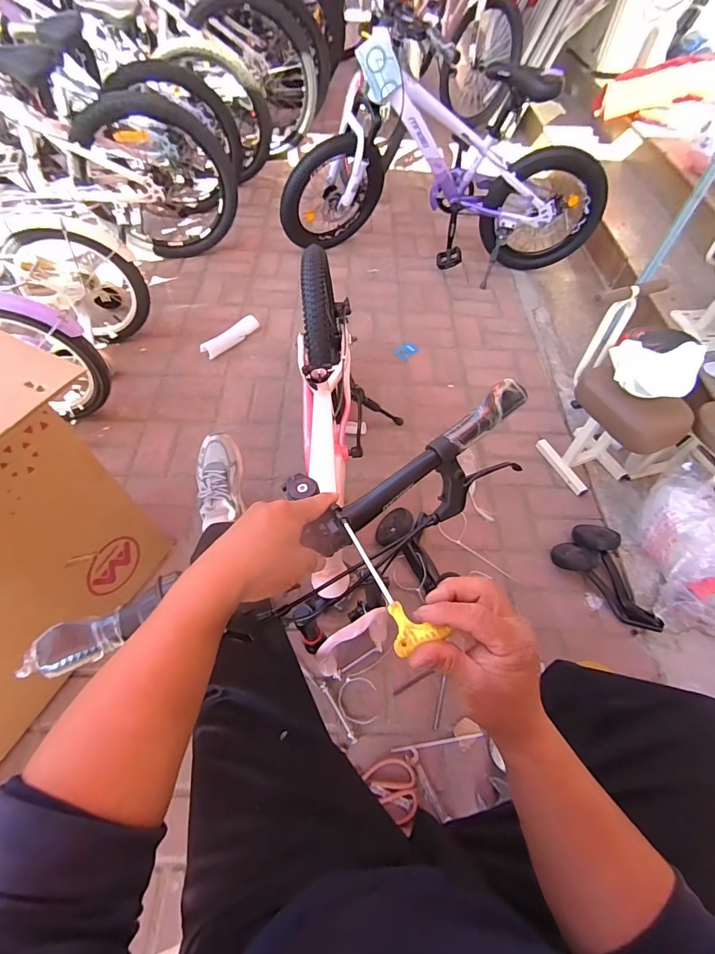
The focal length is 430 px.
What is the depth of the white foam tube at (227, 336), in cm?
145.3
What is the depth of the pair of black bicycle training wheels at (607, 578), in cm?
105.7
